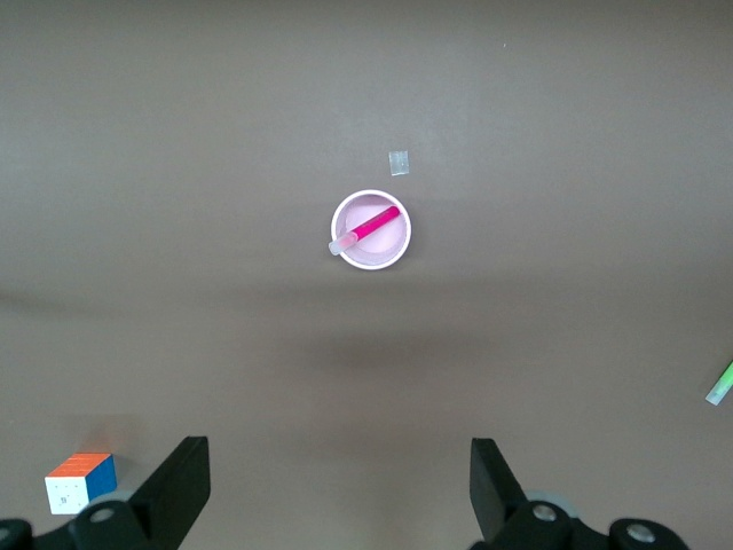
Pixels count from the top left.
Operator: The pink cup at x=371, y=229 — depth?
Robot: Its depth is about 54.2 centimetres.
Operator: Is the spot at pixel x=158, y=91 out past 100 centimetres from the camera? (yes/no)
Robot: no
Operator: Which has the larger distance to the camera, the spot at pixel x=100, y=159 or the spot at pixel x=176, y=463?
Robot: The spot at pixel x=100, y=159 lies farther out.
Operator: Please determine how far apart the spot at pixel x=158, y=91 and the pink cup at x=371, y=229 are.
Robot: Somewhere around 34.1 centimetres.
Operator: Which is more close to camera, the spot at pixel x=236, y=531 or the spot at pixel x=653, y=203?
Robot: The spot at pixel x=653, y=203 is closer to the camera.
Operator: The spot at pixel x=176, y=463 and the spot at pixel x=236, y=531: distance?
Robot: About 68.8 centimetres apart.
